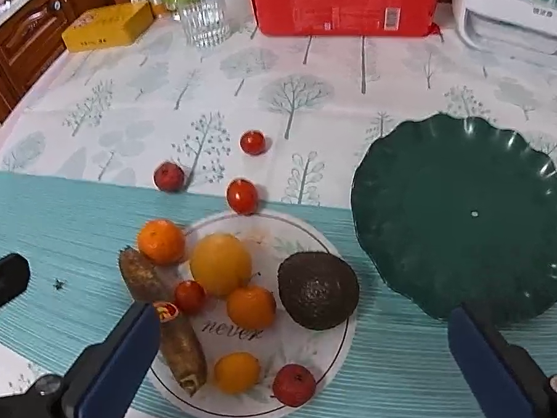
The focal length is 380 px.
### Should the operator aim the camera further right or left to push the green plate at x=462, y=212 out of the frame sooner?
left

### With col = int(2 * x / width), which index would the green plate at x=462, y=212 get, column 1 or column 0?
column 1

